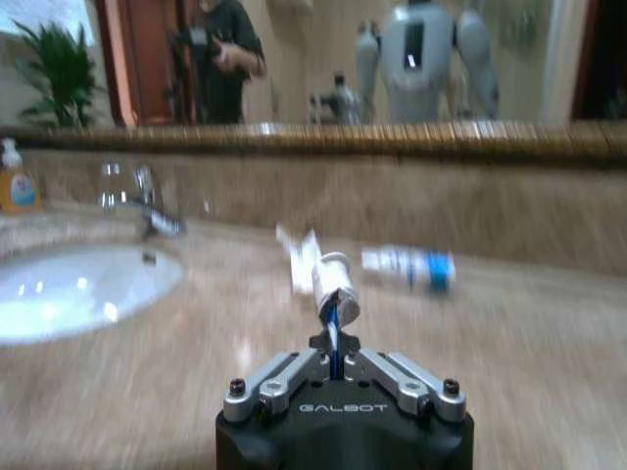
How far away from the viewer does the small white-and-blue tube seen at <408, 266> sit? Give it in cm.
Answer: 48.4 cm
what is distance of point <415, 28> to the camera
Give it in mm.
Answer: 1210 mm
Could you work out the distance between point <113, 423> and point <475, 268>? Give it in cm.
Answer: 53.5 cm
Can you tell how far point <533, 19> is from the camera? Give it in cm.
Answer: 210.2 cm
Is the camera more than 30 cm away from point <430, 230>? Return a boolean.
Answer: true
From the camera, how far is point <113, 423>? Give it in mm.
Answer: 294 mm
